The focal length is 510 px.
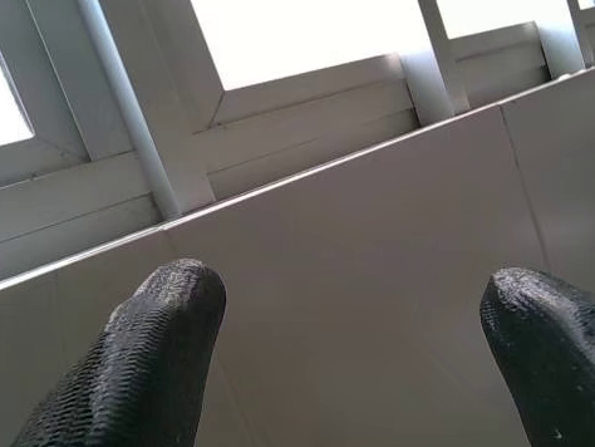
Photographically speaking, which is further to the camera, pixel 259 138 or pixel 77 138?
pixel 259 138

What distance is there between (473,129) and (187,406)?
228 mm

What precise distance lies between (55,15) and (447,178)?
199 millimetres

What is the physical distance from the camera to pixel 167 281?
0.089 m

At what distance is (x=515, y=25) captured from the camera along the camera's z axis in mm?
419

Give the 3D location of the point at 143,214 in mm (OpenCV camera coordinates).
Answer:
(-75, -4, 253)

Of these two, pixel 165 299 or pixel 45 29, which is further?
pixel 45 29

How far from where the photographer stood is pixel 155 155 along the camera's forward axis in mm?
242

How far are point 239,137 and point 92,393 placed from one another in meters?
0.227

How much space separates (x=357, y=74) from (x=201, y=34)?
0.104m

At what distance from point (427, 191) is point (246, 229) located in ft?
0.318

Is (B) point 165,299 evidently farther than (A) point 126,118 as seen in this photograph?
No

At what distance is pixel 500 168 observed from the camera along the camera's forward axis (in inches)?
10.76

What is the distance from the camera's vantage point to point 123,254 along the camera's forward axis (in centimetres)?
17.6

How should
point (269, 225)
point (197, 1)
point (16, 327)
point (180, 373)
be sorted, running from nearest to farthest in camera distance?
point (180, 373)
point (16, 327)
point (269, 225)
point (197, 1)

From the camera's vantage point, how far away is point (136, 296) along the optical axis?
0.282 feet

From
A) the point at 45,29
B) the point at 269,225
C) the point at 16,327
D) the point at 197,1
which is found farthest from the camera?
the point at 197,1

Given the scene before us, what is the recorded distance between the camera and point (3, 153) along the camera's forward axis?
228 millimetres

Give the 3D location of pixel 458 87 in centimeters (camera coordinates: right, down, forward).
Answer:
(10.7, -9.0, 33.5)

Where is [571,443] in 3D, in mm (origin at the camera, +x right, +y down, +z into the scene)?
(38, 30, 68)

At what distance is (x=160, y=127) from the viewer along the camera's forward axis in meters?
0.241

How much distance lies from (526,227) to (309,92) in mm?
148

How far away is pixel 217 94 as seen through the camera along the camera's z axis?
275 millimetres
